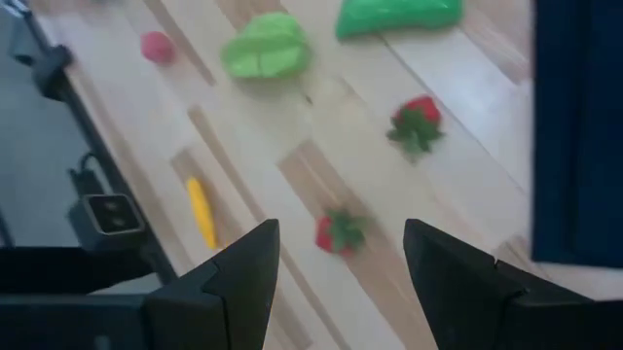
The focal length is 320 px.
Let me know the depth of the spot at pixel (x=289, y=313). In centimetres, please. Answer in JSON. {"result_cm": 26.3}
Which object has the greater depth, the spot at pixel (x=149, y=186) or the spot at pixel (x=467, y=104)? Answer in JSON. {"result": "spot at pixel (x=149, y=186)"}
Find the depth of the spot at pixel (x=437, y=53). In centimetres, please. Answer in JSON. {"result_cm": 24.1}
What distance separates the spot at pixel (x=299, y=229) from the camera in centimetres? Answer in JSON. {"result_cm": 26.5}
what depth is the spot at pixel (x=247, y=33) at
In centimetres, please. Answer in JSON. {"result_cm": 24.7}
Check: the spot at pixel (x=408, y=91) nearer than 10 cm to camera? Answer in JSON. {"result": false}
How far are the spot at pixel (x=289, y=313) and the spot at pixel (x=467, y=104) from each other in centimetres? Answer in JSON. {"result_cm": 21.5}
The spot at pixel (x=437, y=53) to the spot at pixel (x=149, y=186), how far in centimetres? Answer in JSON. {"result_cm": 28.7}
